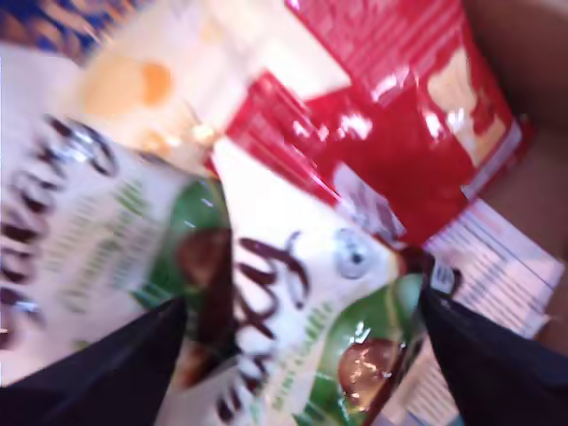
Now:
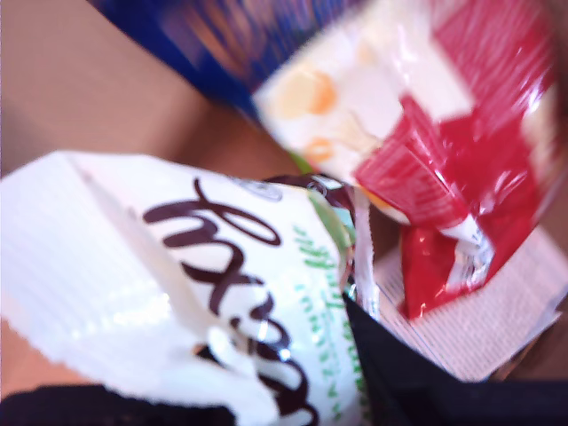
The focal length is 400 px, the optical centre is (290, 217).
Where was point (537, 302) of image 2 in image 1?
[531, 310]
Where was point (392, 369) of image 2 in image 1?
on the gripper
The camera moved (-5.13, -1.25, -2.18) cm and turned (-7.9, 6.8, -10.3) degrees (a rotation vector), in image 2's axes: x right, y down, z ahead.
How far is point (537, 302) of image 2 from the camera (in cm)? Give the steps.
Same point in image 1: (531, 310)
Lens distortion: small
With the camera's turn undone = (531, 310) rotated by (7.9, -6.8, 10.3) degrees = (451, 284)
Disparity in x = 451 - 537 = -86 px
Pixels from centre = 451 - 290 = 161 px
Depth = (focal length × move right - pixels from centre × move ahead) / disparity = (400 × (-5.13) - 161 × (-2.18)) / (-86) = (-2052 - (-350.98)) / (-86) = -1701.02 / (-86) = 19.8 cm
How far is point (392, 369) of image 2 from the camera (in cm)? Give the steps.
Same point in image 1: it moves with the camera, so can't triangulate
Estimated depth ≈ 8.3 cm
